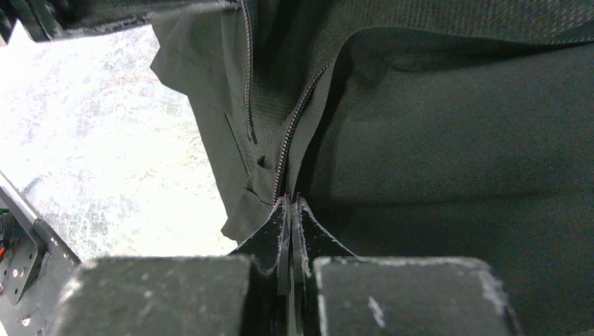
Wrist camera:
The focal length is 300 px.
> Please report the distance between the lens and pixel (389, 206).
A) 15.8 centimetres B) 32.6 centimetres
A) 15.8 centimetres
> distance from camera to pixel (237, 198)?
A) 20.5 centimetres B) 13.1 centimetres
A) 20.5 centimetres
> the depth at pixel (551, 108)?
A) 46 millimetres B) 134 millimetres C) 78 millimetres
B) 134 millimetres
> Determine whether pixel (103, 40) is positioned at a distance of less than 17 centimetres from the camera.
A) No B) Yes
A) No
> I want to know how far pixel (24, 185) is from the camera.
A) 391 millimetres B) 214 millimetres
A) 391 millimetres
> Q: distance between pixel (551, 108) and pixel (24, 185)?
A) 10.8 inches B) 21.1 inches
B) 21.1 inches
